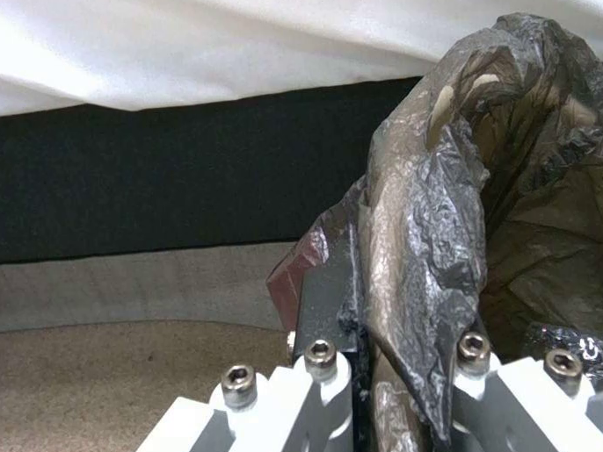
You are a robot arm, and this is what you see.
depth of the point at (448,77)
Roughly 140 millimetres from the viewpoint.

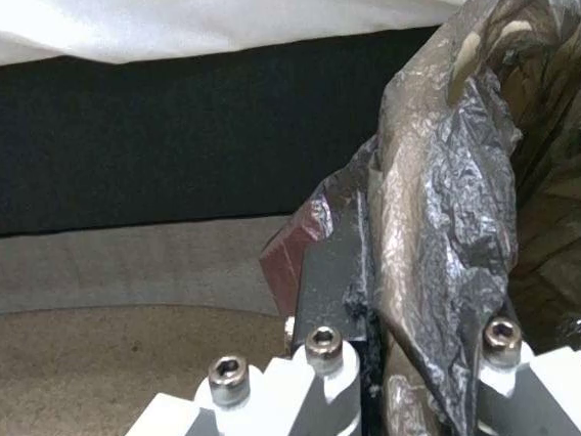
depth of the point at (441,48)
Roughly 138 millimetres from the viewpoint.

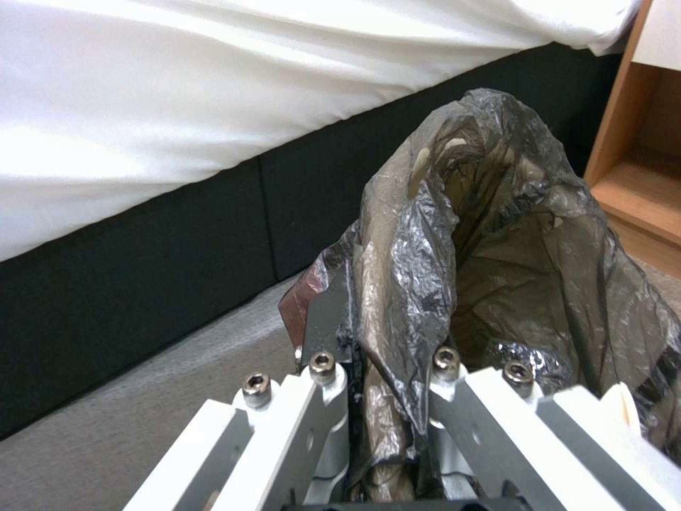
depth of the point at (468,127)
Roughly 150 millimetres from the viewpoint.

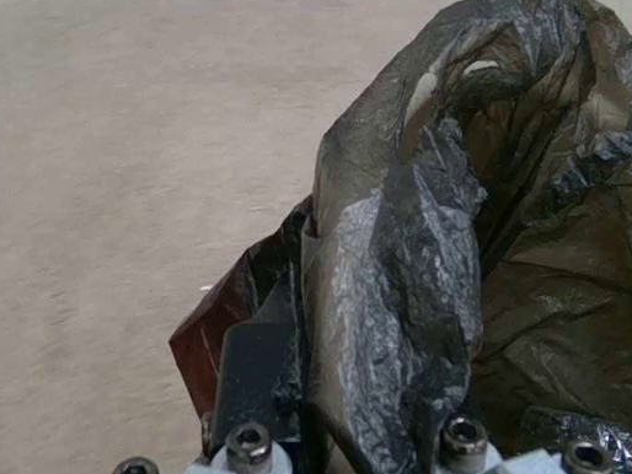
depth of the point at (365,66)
Roughly 967 millimetres from the viewpoint.

